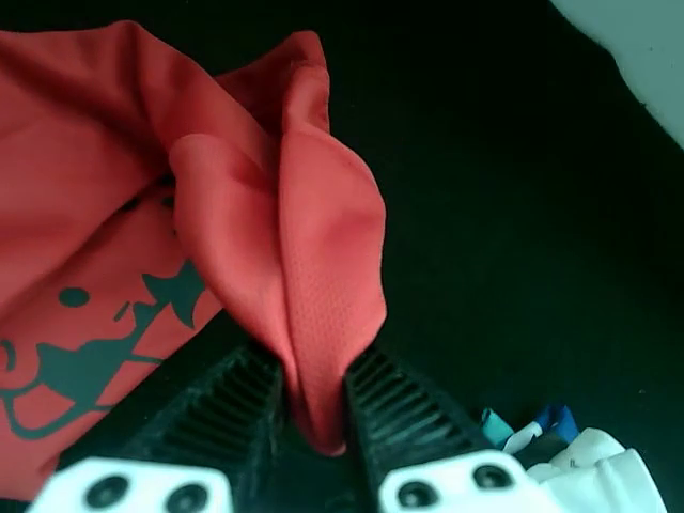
distance camera to the spot at pixel (667, 288) (cm): 35
d_depth(the spot at pixel (115, 292), the spot at pixel (285, 180)) (cm): 10
range offset the spot at pixel (533, 58) behind the spot at pixel (62, 426) (cm): 12
the spot at pixel (258, 391) depth from viewpoint (cm): 10
the spot at pixel (466, 309) depth (cm): 29
3D distance between the spot at pixel (533, 58) and the spot at pixel (62, 426) (cm): 34
